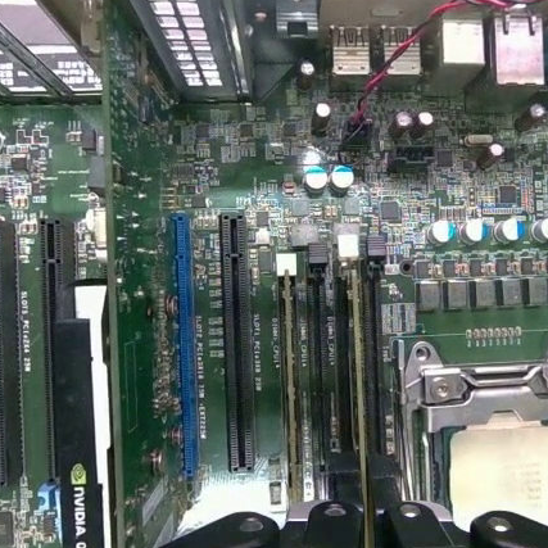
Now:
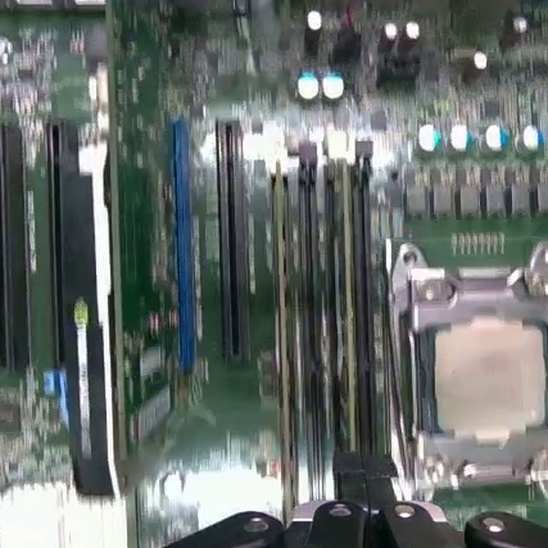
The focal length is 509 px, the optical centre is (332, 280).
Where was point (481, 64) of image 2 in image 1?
[497, 152]
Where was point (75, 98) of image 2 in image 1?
[71, 190]
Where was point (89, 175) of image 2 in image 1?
[86, 320]
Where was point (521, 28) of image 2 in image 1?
[538, 114]
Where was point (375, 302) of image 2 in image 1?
[387, 399]
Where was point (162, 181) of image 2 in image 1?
[164, 298]
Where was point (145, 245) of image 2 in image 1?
[147, 377]
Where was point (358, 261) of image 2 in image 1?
[369, 357]
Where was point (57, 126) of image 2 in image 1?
[52, 224]
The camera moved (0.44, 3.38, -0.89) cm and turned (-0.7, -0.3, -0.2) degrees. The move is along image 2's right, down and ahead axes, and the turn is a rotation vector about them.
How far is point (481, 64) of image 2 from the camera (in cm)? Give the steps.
Match in image 1: (497, 152)
Lens distortion: small
Without the rotation = (497, 152) rotated by (0.7, 0.3, 0.2) degrees = (501, 146)
Parallax in y = 146 - 64 = 82 px
Pixels from centre = 146 - 280 = -134 px
Depth = (focal length · move down - pixels from centre · move ahead) / parallax = (509 · 3.38 - (-134) · (-0.89)) / 82 = (1720.42 - 119.26) / 82 = 1601.16 / 82 = 19.5 cm
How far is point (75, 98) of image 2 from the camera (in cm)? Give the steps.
Match in image 1: (71, 190)
Lens distortion: small
Without the rotation = (71, 190) rotated by (0.7, 0.3, 0.2) degrees = (74, 183)
Parallax in y = 183 - 98 = 85 px
Pixels from centre = 183 - 280 = -97 px
Depth = (focal length · move down - pixels from centre · move ahead) / parallax = (509 · 3.38 - (-97) · (-0.89)) / 85 = (1720.42 - 86.33) / 85 = 1634.09 / 85 = 19.2 cm
